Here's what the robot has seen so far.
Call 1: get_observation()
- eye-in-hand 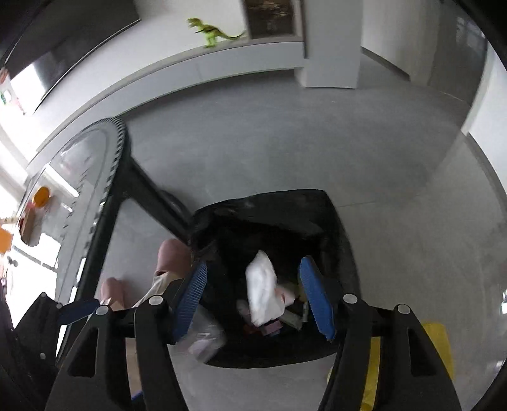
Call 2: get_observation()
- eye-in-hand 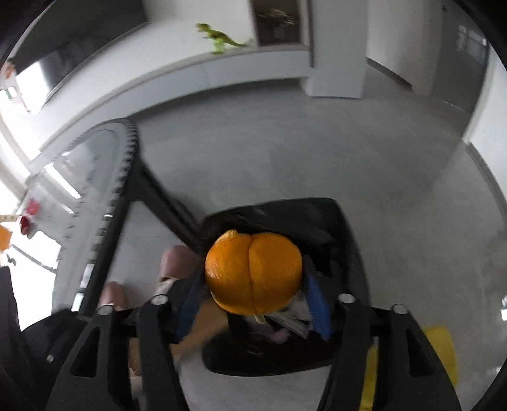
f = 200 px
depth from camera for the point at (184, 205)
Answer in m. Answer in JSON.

{"estimate_m": 0.767}

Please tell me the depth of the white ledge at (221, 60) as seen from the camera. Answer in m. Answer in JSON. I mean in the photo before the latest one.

{"estimate_m": 0.887}

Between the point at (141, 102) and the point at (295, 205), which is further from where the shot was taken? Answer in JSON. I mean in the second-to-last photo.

{"estimate": "point at (141, 102)"}

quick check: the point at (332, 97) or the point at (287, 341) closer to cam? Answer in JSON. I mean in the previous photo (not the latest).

{"estimate": "point at (287, 341)"}

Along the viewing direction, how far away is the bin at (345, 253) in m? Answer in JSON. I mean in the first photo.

{"estimate_m": 0.358}

